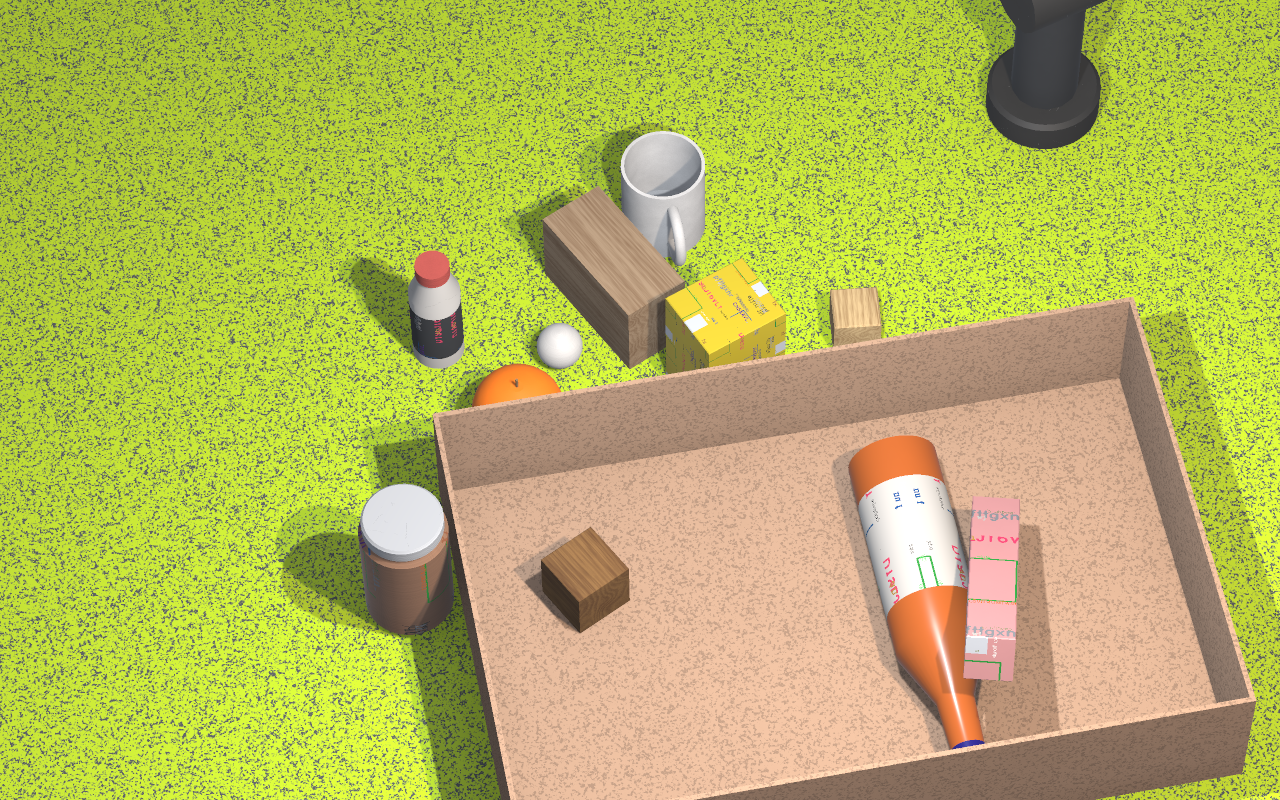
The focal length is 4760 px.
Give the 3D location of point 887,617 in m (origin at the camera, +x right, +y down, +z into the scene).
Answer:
(0.205, 0.180, 3.934)

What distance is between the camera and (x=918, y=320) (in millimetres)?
4150

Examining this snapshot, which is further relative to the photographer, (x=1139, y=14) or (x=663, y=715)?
(x=1139, y=14)

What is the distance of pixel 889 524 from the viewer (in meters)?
3.950

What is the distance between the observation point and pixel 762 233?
420.3cm

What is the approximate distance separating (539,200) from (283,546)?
41.7cm

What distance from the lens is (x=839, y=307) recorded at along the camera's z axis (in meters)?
4.109

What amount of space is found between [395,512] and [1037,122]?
72.8 centimetres

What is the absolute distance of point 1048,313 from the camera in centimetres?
400.7

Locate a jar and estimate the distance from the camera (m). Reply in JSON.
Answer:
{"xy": [406, 559], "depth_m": 3.879}

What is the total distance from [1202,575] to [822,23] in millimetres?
712

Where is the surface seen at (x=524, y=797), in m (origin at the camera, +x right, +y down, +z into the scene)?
(-0.094, 0.325, 3.892)

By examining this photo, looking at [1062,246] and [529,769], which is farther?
[1062,246]

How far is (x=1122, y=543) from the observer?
13.185ft

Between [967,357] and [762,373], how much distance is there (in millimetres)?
180

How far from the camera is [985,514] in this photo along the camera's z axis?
393.9 cm

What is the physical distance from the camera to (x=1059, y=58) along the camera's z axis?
4.172 metres
